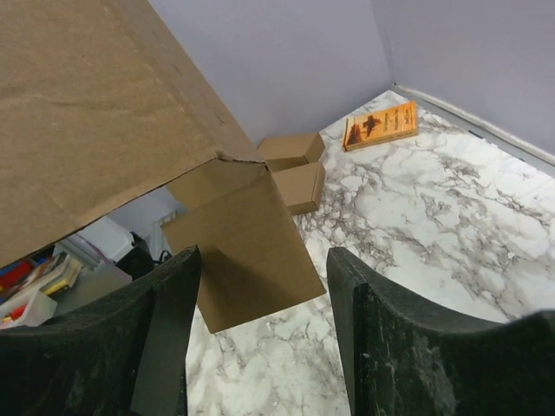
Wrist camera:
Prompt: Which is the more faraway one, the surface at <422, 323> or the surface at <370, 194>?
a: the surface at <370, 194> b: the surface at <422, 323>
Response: a

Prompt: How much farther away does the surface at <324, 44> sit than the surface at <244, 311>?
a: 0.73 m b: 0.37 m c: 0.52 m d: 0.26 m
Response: a

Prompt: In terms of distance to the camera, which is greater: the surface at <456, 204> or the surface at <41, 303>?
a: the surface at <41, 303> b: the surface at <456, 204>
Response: a

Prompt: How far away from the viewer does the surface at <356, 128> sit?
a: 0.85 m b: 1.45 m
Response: a

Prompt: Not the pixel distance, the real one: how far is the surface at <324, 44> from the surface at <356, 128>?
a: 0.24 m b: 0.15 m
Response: a

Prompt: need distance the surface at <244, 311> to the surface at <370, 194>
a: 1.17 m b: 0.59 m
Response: b

